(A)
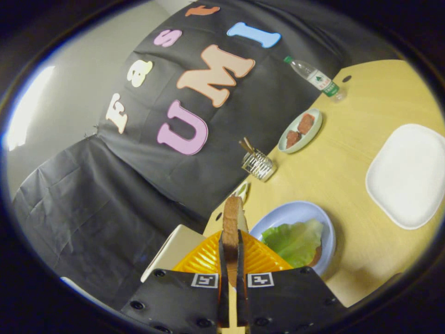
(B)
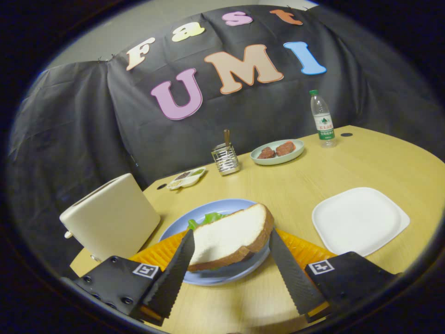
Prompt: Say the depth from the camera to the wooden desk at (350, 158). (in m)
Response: 0.314

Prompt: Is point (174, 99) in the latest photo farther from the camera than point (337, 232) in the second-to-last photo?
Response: yes

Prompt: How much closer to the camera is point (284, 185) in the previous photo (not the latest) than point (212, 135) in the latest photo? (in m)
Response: 0.468

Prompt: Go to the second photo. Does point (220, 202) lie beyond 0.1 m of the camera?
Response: yes

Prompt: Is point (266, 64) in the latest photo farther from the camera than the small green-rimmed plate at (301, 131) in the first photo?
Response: yes

